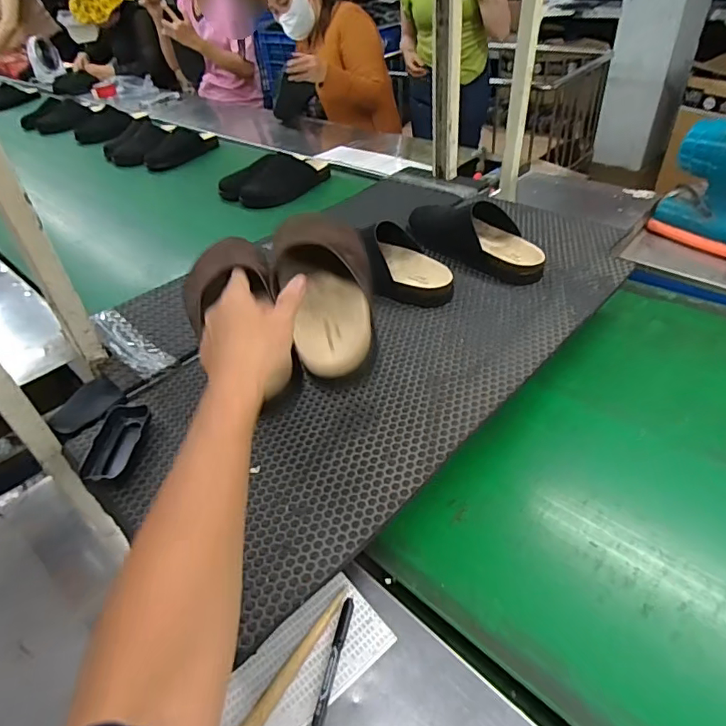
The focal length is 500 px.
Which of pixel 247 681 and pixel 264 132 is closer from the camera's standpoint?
pixel 247 681

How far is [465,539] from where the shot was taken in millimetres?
577

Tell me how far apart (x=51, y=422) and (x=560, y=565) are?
64.2 centimetres

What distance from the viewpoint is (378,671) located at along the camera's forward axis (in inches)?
17.92

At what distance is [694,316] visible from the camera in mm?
849

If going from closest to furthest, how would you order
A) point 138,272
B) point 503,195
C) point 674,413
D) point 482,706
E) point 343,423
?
1. point 482,706
2. point 343,423
3. point 674,413
4. point 138,272
5. point 503,195

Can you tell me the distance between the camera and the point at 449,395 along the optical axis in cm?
63.9

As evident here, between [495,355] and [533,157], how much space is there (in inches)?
84.93

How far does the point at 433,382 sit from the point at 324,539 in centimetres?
25.6

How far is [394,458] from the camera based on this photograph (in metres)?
0.569

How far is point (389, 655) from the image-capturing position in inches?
18.29

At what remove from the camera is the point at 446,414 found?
61.4cm

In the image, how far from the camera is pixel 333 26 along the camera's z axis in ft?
5.618

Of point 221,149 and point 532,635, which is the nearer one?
point 532,635

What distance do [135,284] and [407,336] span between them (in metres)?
0.617

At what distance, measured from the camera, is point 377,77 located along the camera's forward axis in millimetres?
1764

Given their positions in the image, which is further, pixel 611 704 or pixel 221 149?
pixel 221 149

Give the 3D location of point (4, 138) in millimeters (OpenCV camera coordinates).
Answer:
(-1433, -898, 2012)

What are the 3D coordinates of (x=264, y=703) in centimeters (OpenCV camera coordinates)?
(-8.6, 29.5, 43.7)

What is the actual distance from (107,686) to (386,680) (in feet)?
0.921

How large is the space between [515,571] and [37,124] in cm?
246.0

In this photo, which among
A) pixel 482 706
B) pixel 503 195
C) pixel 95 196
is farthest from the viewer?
pixel 95 196

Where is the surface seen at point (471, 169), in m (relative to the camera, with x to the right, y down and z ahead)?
(0.295, -0.523, 1.363)
